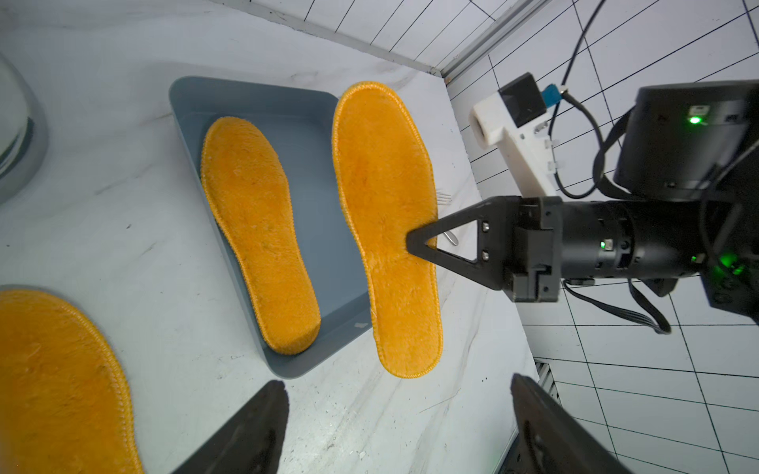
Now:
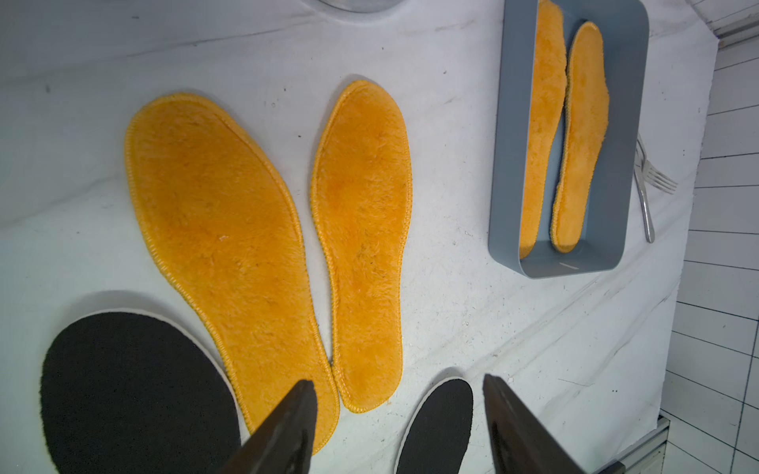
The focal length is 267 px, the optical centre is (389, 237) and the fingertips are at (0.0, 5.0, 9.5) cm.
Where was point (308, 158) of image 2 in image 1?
out of view
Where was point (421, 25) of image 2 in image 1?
[71, 196]
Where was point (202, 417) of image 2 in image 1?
out of view
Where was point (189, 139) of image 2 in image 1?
out of view
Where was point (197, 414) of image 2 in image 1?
out of view
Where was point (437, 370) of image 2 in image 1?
out of view
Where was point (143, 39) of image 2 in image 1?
out of view
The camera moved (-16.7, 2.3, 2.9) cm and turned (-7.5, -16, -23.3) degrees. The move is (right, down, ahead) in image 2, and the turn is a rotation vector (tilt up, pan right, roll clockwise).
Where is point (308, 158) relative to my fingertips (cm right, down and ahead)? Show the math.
In image 1: out of view, so can't triangulate
Estimated depth: about 18.5 cm
Right of the camera: about -5.6 cm
Down from the camera: about -5.1 cm
Offset = (right, down, depth) - fingertips = (-5.6, -5.1, 18.5) - (0.0, 5.0, 9.5) = (-5.6, -10.1, 9.0) cm
Between the fingers? no
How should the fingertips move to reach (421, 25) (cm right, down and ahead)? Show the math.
In image 1: (71, 196)
Lens distortion: small
Corrected for the turn = (71, 196) rotated by (7.5, 16, 23.3) degrees = (235, 84)
Parallax in x = 235 - 421 = -186 px
Pixels from centre = 235 - 389 = -154 px
Depth = (focal length * move right - pixels from centre * move ahead) / parallax = (267 * (-16.7) - (-154) * 2.9) / (-186) = (-4458.9 - (-446.6)) / (-186) = -4012.3 / (-186) = 21.6 cm
Right of the camera: about 2.6 cm
Down from the camera: about -16.2 cm
Offset = (right, down, depth) - fingertips = (2.6, -16.2, 21.6) - (0.0, 5.0, 9.5) = (2.6, -21.2, 12.1) cm
Between the fingers? no
